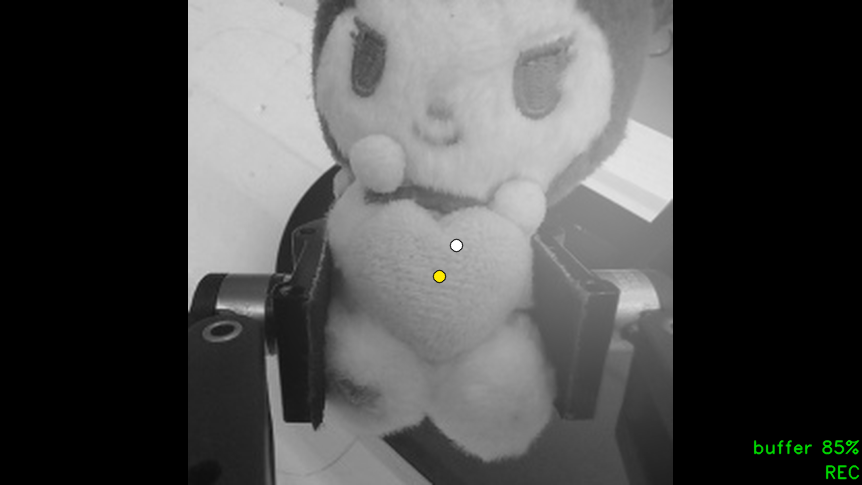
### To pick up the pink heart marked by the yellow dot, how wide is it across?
2.2 centimetres.

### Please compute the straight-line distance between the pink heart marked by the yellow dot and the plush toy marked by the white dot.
0.5 centimetres.

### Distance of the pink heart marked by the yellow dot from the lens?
5.7 centimetres.

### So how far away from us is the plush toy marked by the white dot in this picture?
5.8 centimetres.

